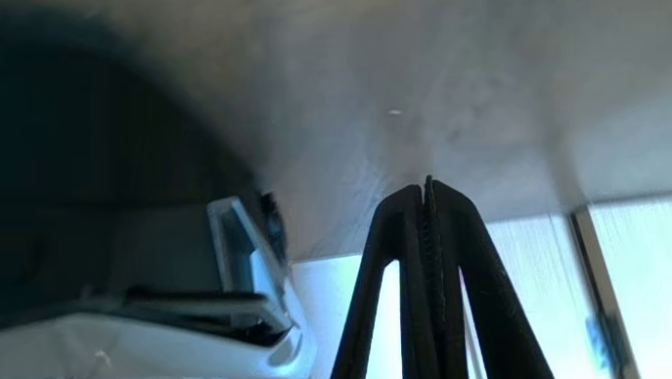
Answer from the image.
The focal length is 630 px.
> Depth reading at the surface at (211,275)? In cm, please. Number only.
47.2
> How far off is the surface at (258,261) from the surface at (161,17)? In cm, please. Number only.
21.1
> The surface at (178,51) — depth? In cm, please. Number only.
48.1
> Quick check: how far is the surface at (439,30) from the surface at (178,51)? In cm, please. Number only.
20.5
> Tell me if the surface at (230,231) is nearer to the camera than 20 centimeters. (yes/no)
no
